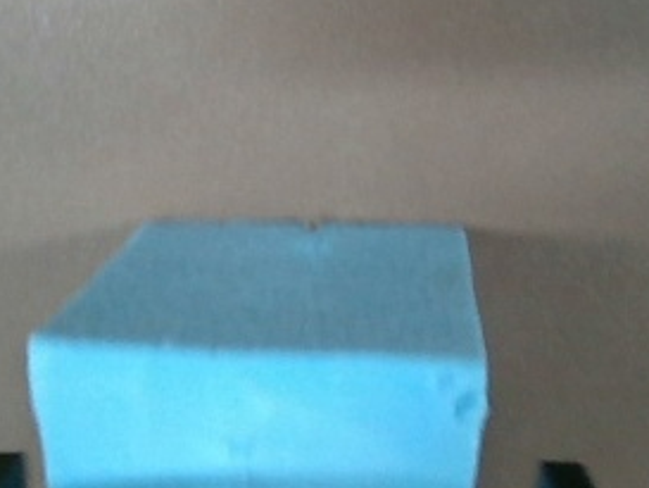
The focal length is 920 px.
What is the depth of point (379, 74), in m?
0.17
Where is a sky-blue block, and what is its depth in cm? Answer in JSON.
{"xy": [262, 389], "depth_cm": 10.8}
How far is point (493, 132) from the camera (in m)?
0.17
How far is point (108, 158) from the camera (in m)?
0.17
